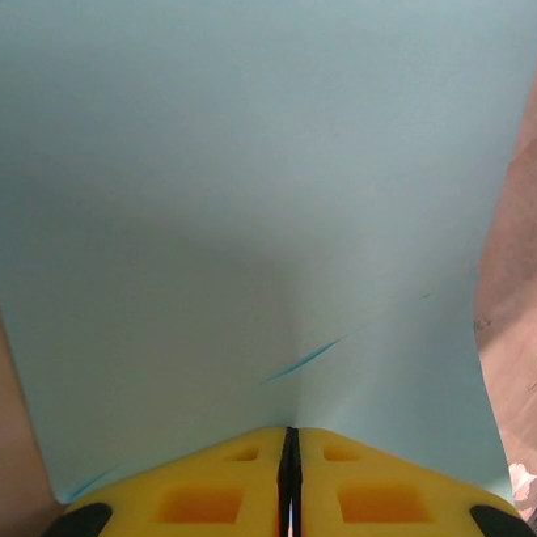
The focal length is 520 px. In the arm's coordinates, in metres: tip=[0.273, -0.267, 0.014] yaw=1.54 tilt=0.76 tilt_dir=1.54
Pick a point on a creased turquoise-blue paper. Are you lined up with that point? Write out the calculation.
Creased turquoise-blue paper: pixel (233, 153)
Where the gripper would land if lowered vertically: (283, 447)
Offset right in the picture ~ -0.010 m
Offset up in the picture ~ 0.057 m
Picture right, in the arm's axes = (cos(yaw), sin(yaw)) = (cos(1.54), sin(1.54)) = (0.031, 1.000)
Picture up, in the arm's axes = (-sin(yaw), cos(yaw)) = (-1.000, 0.031)
Move = offset right * picture right + offset up * picture up = -0.010 * (0.031, 1.000) + 0.057 * (-1.000, 0.031) = (-0.057, -0.008) m
New position = tip + move = (0.273, -0.267) + (-0.057, -0.008) = (0.216, -0.275) m
Distance to move = sqrt((-0.057)**2 + (-0.008)**2) = 0.058 m
Lined up (within 0.02 m)? 0.058 >= 0.02, so no
